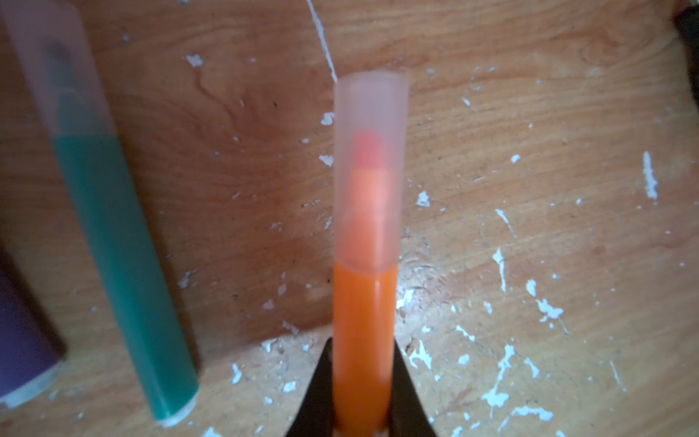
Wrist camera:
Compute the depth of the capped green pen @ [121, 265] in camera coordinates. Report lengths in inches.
3.2 in.
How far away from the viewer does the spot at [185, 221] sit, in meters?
0.093 m.
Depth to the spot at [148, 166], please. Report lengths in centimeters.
8.8 cm.
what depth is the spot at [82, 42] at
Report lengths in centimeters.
7.7 cm.
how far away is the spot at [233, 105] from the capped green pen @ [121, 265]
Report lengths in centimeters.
6.3 cm.
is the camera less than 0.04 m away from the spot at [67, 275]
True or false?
False.
